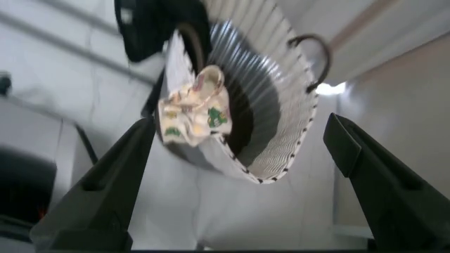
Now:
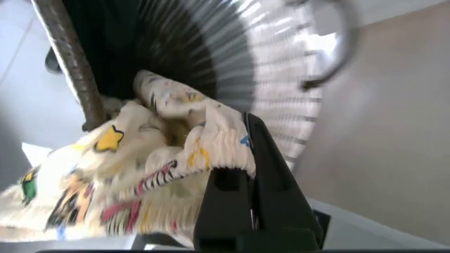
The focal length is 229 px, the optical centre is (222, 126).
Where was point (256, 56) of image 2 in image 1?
[277, 85]
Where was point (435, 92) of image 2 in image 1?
[443, 107]
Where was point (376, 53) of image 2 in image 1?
[385, 89]
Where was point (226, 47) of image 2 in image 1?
[257, 86]
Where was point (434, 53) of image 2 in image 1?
[432, 79]
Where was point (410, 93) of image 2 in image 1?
[422, 113]
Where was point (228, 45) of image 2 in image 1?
[259, 84]
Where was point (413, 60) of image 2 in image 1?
[417, 87]
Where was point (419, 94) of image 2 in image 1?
[430, 112]
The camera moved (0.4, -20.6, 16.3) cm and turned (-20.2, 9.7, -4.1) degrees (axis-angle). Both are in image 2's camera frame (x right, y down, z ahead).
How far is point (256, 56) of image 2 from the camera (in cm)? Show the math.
In image 1: (277, 85)
Lens distortion: small
Without the rotation = (277, 85) rotated by (20.2, -9.7, 4.1) degrees = (248, -2)
Disparity in y = -2 - 56 = -58 px
Pixels from centre = -2 - 126 = -128 px
Depth = (focal length * move down - pixels from centre * move ahead) / disparity = (229 * (-20.6) - (-128) * 16.3) / (-58) = (-4717.4 - (-2086.4)) / (-58) = -2631 / (-58) = 45.4 cm
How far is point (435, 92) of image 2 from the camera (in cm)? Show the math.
In image 1: (443, 107)
Lens distortion: too large to triangulate
Depth by eye ~ 69.2 cm
